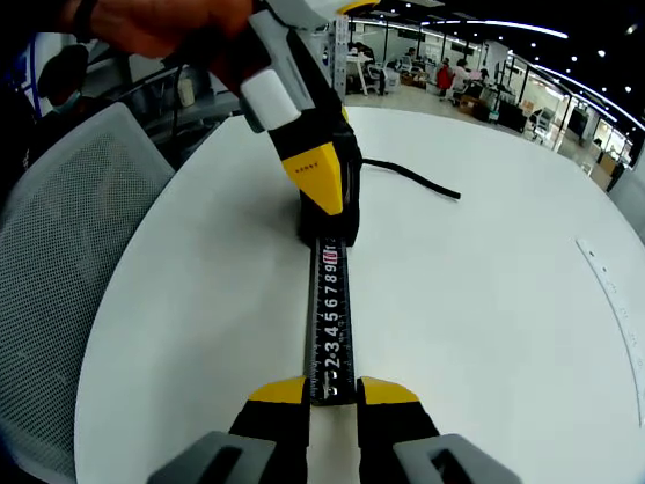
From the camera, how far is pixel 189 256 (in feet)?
0.647

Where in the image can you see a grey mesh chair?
(55, 277)

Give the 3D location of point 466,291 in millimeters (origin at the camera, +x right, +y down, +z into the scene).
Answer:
(113, 37, 166)

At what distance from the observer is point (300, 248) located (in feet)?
0.655

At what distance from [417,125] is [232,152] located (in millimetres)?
356

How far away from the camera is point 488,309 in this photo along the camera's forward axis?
153 mm

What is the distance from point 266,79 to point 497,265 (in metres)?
0.228

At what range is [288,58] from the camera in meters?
0.098

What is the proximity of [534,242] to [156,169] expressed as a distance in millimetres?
510

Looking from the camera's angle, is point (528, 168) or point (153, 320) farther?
point (528, 168)

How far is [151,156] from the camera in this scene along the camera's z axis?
0.931ft

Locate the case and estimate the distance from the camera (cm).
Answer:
(334, 229), 18.8 cm

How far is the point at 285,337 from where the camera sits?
14.6 cm

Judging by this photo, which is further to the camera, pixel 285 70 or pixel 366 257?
pixel 366 257

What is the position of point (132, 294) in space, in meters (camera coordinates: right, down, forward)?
(-0.171, 0.042, 0.167)

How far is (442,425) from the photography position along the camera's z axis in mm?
100

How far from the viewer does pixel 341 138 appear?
0.536 feet

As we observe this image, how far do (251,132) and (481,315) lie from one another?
17.19 inches
